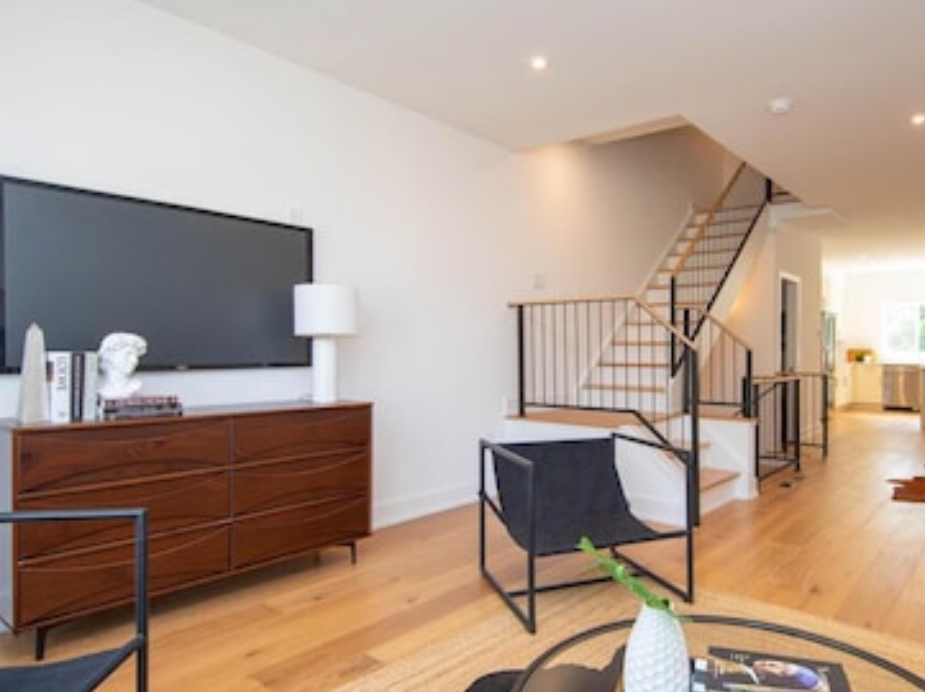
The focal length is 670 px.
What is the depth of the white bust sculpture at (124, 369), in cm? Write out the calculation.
Endpoints: (122, 331), (122, 399)
Actual size ≈ 27.6 cm
Size in the image = 399 - 331 = 68 px
Distance = focal length * actual size / size in the image = 670 * 27.6 / 68 = 271.9 cm
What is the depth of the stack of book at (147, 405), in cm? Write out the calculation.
Endpoints: (100, 408), (182, 404)
Actual size ≈ 33.2 cm
Size in the image = sqrt((182 - 100)^2 + (408 - 404)^2) = 82 px
Distance = focal length * actual size / size in the image = 670 * 33.2 / 82 = 271.3 cm
